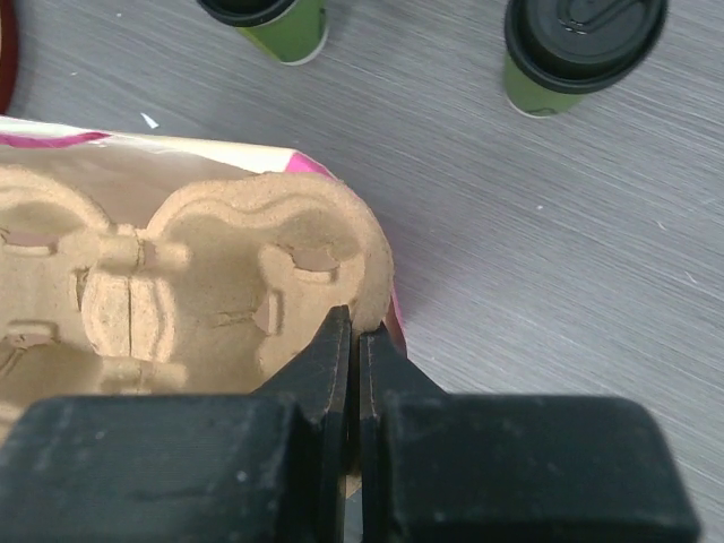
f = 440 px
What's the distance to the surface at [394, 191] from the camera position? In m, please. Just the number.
0.389
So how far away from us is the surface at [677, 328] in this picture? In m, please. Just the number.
0.357
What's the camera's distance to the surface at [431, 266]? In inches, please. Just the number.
15.2
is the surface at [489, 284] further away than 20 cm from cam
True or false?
true
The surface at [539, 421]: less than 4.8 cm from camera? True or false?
true
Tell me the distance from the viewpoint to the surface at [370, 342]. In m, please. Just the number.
0.111
